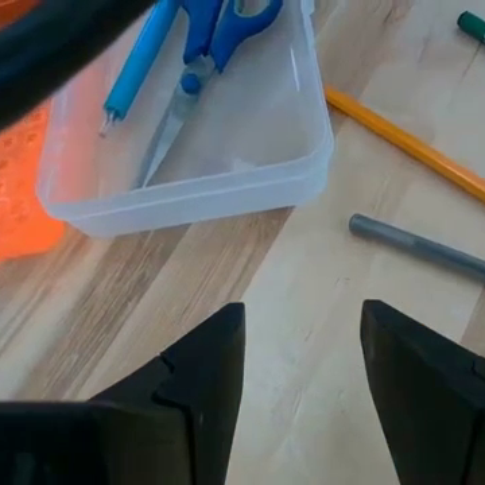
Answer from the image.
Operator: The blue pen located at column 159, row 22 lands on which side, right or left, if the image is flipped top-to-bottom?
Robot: left
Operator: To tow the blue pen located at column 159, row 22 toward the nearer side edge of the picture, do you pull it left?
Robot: yes
